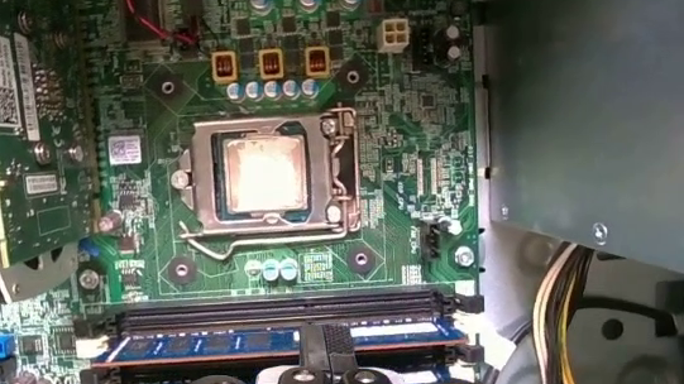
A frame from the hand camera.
Can you estimate how long the processor socket at 273,177 is? No need to be exact. Write numbers in words. -> Seven centimetres.
the processor socket at 273,177 how wide
No need to be exact. Write numbers in words. -> Five centimetres.
Could you estimate how far the motherboard at 211,108 is from the camera? No need to be exact. Write numbers in words. -> Twenty centimetres.
